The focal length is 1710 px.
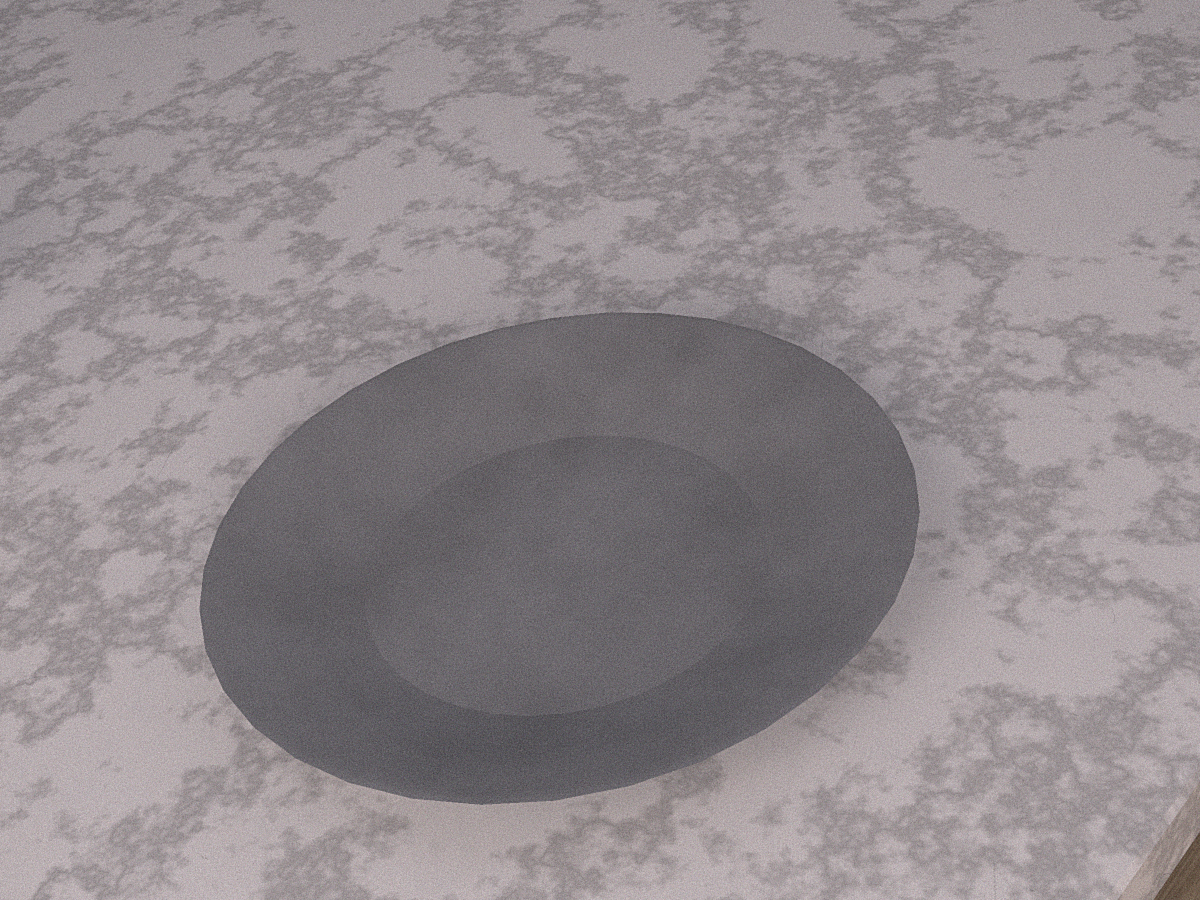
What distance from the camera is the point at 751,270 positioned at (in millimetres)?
729

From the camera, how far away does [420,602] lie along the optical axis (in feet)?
1.94

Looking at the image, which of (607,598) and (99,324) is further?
(99,324)

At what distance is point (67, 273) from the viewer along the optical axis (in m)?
0.82

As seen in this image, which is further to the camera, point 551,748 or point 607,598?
point 607,598

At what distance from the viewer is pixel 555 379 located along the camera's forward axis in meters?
0.67

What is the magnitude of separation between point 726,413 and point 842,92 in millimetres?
269

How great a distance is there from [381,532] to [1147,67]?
1.449 feet

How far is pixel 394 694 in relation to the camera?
0.56 m

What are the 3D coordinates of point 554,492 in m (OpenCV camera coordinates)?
(-0.017, 0.016, 0.628)

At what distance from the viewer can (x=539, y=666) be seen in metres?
0.56

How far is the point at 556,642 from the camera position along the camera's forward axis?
566 millimetres

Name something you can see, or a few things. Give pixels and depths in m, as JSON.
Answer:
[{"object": "plate", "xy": [559, 558], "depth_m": 0.599}]

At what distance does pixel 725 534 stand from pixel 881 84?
33.6cm

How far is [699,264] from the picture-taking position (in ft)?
2.43

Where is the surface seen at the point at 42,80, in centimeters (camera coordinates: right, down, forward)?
(-32.9, -21.8, 100.9)

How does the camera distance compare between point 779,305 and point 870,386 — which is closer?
point 870,386

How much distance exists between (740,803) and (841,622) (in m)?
0.07
